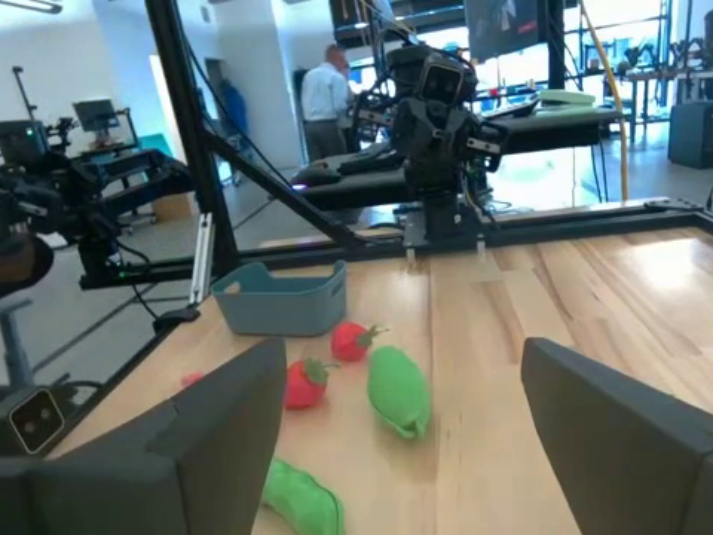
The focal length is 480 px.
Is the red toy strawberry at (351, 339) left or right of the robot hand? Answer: left
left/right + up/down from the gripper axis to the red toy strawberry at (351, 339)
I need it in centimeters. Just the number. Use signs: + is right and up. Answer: [-2.4, -18.2]
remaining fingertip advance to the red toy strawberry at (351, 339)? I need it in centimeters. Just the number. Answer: 34.0
